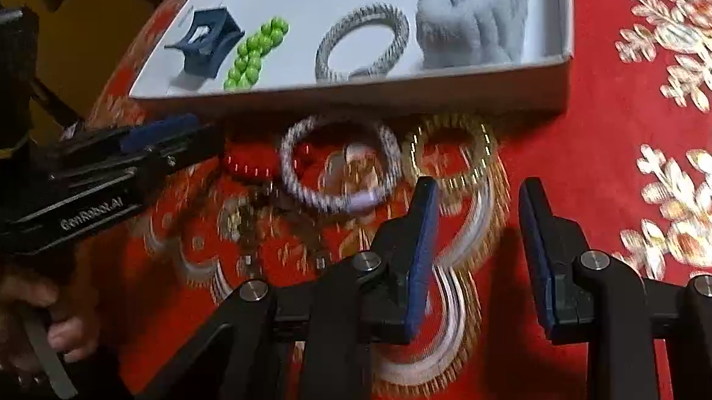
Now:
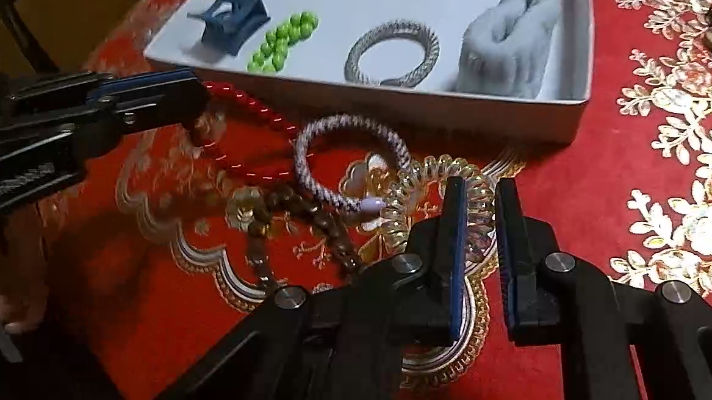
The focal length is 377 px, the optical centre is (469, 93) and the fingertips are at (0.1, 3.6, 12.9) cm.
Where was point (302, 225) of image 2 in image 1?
[285, 228]
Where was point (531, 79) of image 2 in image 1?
[504, 40]
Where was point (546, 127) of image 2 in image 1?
[530, 90]
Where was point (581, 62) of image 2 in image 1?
[562, 9]
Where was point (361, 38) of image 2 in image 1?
[328, 33]
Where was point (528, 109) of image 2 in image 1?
[506, 75]
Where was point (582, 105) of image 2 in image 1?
[567, 61]
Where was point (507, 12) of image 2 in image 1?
out of view
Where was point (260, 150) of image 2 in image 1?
[248, 162]
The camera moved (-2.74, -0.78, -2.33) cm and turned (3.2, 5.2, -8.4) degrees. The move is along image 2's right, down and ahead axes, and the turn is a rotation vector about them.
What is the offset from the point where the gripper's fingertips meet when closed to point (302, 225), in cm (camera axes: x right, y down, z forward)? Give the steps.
In image 1: (285, 228)
Lens distortion: too large to triangulate
Depth by eye ≈ 16.9 cm
Right of the camera ≈ -8.4 cm
Down from the camera ≈ 6.7 cm
From the fingertips = (right, down, depth) − fingertips = (-8.4, 6.7, 16.9) − (0.1, 3.6, 12.9) = (-8.5, 3.1, 4.0) cm
If I closed now, would that point be between the fingertips? no
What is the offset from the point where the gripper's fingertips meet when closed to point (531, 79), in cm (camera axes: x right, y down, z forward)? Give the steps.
In image 1: (504, 40)
Lens distortion: small
Without the rotation = (504, 40) rotated by (-3.2, -5.2, 8.4) degrees = (475, 65)
Parallax in x = 475 − 531 = -56 px
Pixels from centre = 475 − 469 = 6 px
Depth = (focal length × move right − pixels from centre × move ahead) ÷ parallax = (377 × (-2.74) − 6 × (-2.33)) ÷ (-56) = (-1032.98 − (-13.98)) ÷ (-56) = -1019 ÷ (-56) = 18.2 cm
Right of the camera = (x − centre x) × depth ÷ focal length = (531 − 469) × 18.2 ÷ 377 = 3.0 cm
Down from the camera = (y − centre y) × depth ÷ focal length = (79 − 93) × 18.2 ÷ 377 = -0.7 cm
From the fingertips = (right, down, depth) − fingertips = (3.0, -0.7, 18.2) − (0.1, 3.6, 12.9) = (2.9, -4.3, 5.3) cm
If I closed now, would that point be between the fingertips? no
